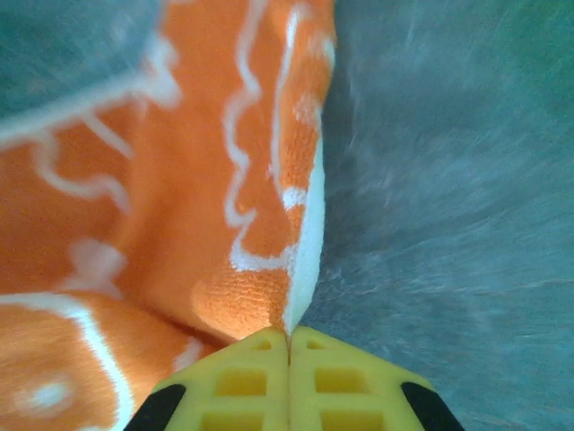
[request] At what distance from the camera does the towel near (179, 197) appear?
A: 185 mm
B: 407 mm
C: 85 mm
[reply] A
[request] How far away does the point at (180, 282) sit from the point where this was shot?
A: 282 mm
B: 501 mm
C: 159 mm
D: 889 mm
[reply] C
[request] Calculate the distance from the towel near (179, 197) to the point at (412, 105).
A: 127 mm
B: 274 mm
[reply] A
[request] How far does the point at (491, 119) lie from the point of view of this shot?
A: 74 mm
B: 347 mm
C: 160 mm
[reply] C
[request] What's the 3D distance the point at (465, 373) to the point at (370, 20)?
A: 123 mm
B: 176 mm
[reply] B
